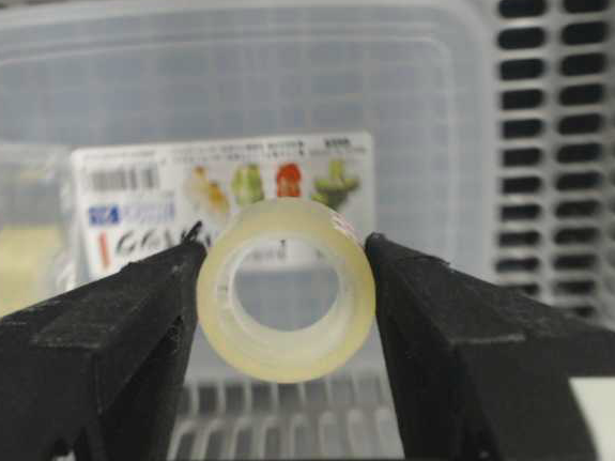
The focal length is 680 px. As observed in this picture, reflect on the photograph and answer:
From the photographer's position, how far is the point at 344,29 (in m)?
0.243

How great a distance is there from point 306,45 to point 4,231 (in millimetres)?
125

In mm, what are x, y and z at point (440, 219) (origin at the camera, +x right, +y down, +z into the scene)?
(51, -4, 264)

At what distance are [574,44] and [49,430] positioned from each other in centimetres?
30.4

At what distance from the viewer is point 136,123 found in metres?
0.252

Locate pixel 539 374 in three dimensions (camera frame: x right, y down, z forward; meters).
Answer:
(0.030, 0.018, 0.087)

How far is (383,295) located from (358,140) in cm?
12.6

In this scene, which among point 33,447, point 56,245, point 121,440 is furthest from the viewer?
point 56,245

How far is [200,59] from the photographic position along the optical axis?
0.245 m

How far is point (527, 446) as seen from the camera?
74 millimetres

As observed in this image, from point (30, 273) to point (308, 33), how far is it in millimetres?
129

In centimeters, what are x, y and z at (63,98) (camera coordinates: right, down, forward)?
(-9.0, -4.8, 24.8)

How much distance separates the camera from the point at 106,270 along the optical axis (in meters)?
0.268

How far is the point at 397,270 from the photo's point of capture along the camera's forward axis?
0.424 ft

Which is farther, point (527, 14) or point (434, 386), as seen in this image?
point (527, 14)

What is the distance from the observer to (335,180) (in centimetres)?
25.9

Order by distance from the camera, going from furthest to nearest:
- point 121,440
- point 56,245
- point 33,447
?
point 56,245 > point 121,440 > point 33,447

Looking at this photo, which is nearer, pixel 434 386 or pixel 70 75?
pixel 434 386

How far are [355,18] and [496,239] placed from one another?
16.3 centimetres

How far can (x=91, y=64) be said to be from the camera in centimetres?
24.5

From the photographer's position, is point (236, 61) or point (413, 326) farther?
point (236, 61)

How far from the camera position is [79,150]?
0.833ft

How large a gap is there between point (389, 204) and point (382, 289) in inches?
4.98
